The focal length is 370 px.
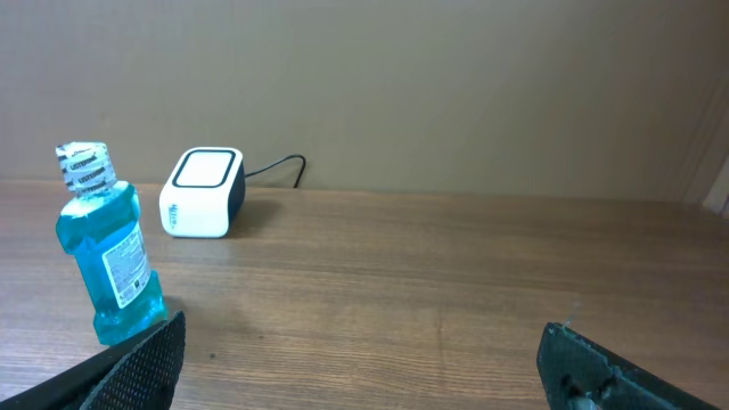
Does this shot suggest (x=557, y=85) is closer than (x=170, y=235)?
No

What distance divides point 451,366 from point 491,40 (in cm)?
44.7

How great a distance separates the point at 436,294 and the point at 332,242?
0.515 feet

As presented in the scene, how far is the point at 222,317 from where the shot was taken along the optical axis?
0.357 meters

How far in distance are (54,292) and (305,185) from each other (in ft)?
1.207

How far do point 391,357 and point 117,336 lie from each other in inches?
9.29

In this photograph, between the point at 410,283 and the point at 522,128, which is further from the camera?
the point at 522,128

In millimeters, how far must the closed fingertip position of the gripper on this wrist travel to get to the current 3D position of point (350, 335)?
259

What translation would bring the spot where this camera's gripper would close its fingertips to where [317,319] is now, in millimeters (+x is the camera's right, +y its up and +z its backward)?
(-42, -77, -262)

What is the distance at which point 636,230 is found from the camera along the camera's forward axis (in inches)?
20.61

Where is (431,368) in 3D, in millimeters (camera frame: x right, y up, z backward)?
(59, -138, -308)

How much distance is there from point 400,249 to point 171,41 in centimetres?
46.1

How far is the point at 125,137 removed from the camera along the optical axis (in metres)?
0.625

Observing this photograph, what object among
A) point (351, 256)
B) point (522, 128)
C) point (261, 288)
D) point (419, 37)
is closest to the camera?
point (261, 288)

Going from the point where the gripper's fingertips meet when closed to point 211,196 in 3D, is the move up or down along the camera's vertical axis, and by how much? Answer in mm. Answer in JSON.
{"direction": "up", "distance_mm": 44}

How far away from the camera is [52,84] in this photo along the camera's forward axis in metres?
0.591

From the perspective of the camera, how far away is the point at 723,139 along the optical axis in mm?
570

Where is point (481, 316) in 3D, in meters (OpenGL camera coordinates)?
(0.119, -0.111, -0.364)

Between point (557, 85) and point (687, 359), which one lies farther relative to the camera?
point (557, 85)

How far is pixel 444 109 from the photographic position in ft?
1.890

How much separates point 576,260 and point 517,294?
0.120 metres

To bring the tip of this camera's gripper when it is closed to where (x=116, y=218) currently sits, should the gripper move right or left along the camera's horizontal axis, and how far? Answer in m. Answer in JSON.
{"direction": "left", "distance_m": 0.190}

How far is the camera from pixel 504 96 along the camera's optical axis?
563 millimetres

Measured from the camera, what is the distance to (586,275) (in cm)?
42.6

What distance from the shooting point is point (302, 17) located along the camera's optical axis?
20.86 inches

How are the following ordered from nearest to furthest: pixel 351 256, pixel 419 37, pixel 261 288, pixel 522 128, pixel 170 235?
pixel 261 288, pixel 351 256, pixel 170 235, pixel 419 37, pixel 522 128

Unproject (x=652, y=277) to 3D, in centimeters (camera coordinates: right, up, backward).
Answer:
(33.8, -8.5, -42.4)
